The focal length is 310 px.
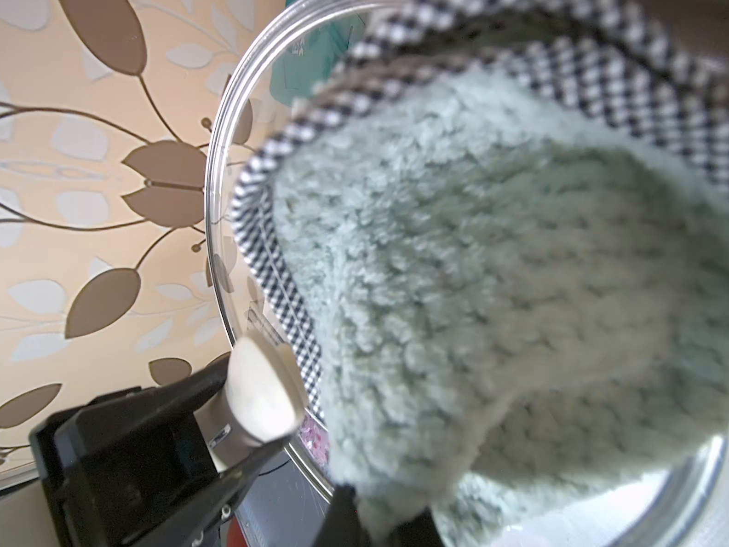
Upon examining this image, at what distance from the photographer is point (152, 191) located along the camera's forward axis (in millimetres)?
569

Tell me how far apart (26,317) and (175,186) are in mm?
311

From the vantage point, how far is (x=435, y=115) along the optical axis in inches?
2.46

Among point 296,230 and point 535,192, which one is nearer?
point 535,192

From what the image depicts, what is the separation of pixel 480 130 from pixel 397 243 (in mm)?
28

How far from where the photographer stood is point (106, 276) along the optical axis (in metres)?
0.583

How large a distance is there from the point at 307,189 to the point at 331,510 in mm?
68

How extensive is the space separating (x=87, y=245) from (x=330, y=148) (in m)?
0.667

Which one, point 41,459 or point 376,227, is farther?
point 41,459

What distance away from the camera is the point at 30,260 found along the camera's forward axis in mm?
512

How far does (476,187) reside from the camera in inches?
2.72

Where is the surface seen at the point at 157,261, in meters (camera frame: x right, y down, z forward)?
(-0.407, -0.023, 0.626)

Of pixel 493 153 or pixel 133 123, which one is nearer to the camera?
pixel 493 153

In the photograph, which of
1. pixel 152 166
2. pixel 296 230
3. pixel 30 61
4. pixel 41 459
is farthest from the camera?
pixel 152 166

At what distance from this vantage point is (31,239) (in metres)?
0.503

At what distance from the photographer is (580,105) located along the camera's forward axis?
54mm

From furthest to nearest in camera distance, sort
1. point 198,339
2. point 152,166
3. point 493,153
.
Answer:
point 198,339, point 152,166, point 493,153

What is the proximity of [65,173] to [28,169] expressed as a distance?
0.125ft

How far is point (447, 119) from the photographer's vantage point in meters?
0.063

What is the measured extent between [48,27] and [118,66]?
2.93 inches

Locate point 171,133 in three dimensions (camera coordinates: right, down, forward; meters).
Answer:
(-0.337, -0.229, 0.552)

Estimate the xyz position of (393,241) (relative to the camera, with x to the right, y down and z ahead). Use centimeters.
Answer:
(0.7, -0.7, 7.3)

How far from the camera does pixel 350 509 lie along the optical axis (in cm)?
6.4
